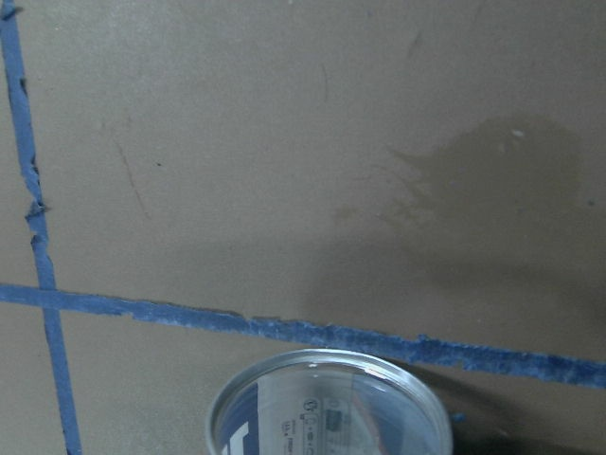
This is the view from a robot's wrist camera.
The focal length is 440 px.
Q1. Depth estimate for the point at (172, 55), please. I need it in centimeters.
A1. Close to 16.4 cm.

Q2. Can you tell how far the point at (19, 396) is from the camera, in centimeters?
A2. Around 23.3 cm.

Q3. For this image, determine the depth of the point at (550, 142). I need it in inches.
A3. The depth is 5.4 in.

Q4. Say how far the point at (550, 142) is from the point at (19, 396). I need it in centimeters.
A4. About 27.4 cm.

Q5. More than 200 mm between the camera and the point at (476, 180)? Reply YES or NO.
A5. NO

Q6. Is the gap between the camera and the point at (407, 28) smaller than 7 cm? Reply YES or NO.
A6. NO

